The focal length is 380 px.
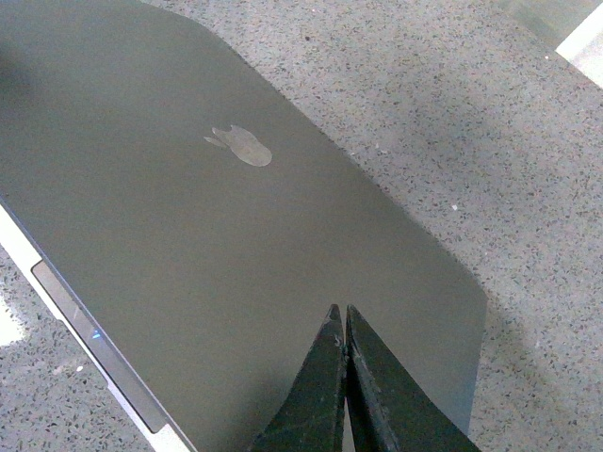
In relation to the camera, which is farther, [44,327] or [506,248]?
[506,248]

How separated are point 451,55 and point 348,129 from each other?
4.66 inches

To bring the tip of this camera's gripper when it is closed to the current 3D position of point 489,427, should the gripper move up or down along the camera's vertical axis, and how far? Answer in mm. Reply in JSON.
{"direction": "down", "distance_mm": 102}

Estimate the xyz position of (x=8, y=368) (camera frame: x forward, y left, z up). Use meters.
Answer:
(0.234, 0.184, -0.087)

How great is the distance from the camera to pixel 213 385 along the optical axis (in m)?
0.130

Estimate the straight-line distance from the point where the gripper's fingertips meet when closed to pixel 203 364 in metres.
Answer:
0.059

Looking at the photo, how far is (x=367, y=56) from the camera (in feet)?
1.027

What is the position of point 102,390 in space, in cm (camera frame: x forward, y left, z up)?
(23.2, 12.5, -10.0)

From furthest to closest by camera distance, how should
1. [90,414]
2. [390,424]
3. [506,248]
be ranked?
[506,248] → [90,414] → [390,424]

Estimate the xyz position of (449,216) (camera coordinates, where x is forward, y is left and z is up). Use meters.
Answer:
(0.274, -0.108, 0.011)

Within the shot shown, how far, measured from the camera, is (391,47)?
0.317 metres

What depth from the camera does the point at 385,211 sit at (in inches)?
10.41

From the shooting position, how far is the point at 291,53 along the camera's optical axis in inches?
12.27

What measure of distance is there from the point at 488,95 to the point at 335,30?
0.139 meters

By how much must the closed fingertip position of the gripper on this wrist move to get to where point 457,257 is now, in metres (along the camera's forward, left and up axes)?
(0.165, -0.103, 0.003)

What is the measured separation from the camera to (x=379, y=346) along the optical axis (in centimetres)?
8.1

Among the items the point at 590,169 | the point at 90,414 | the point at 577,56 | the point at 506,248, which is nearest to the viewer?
the point at 90,414

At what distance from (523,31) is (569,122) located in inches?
3.73

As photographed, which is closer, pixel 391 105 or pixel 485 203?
pixel 485 203

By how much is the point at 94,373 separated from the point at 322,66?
280 mm

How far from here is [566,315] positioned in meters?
0.255

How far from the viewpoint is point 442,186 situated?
28.1 cm

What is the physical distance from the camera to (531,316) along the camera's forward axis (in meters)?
0.254

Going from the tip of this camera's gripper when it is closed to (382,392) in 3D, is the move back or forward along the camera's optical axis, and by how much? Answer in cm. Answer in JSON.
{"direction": "back", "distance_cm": 3.3}

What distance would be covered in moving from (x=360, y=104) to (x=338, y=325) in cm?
24.7

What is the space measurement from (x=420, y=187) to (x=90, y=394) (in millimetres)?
262
